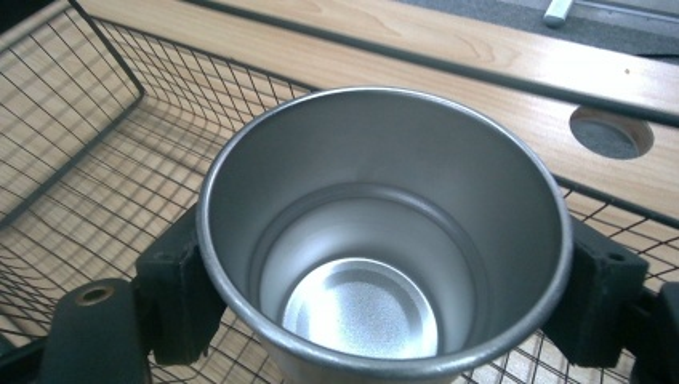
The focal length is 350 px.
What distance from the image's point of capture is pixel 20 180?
0.830ft

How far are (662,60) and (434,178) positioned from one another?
153.3 centimetres

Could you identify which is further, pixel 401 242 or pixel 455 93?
pixel 455 93

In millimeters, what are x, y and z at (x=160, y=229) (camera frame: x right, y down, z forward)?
(-113, 24, 221)

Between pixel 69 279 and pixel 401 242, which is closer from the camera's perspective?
pixel 401 242

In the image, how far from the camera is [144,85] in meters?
0.295

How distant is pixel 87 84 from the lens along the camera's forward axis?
304mm

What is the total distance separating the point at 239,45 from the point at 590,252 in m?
0.319

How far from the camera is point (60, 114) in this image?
28.6cm

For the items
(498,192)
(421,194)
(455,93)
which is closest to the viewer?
(498,192)

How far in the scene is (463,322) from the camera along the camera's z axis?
9.9 centimetres

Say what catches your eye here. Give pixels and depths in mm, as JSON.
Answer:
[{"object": "steel cup", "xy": [385, 247], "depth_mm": 128}]

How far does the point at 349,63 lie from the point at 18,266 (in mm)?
271

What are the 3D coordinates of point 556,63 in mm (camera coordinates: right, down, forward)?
(171, -101, 269)

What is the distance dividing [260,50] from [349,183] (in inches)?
9.51

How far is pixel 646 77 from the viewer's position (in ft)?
0.832

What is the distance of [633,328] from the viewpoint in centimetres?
6.4

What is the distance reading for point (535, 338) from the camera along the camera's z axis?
0.169 metres
